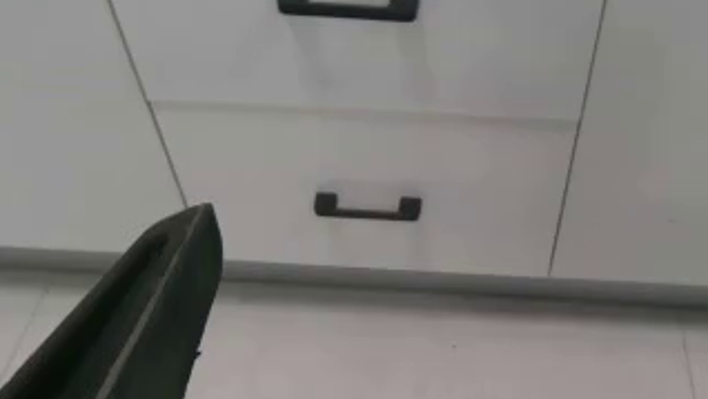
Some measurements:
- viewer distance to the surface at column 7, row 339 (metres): 0.860
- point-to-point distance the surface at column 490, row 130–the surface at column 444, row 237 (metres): 0.155
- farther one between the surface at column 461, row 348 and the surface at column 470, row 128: surface at column 461, row 348
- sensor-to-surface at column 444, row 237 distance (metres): 0.747
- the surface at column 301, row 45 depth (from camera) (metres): 0.594
